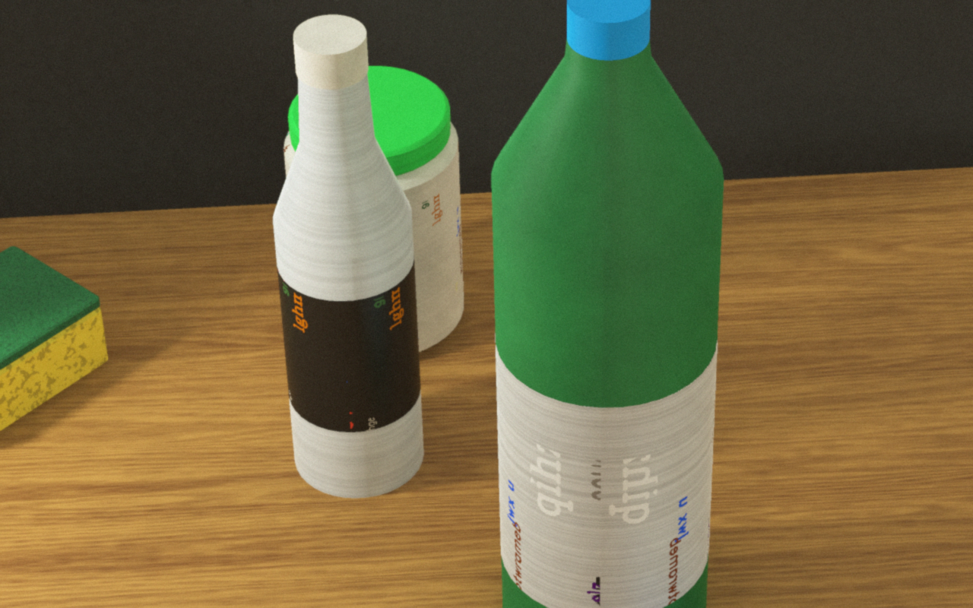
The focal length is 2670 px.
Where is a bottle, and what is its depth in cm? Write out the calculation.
Pixel: (347, 280)
Edge pixels: (277, 260), (413, 252)
Size in pixels = √((413 − 277)² + (260 − 252)²) = 136 px
Physical size ≈ 5.9 cm
Distance from the camera = focal length × physical size ÷ size in pixels = 2670 × 5.9 ÷ 136 = 115.8 cm
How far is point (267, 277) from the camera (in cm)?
134.3
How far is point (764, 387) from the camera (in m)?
1.268
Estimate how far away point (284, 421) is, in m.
1.257
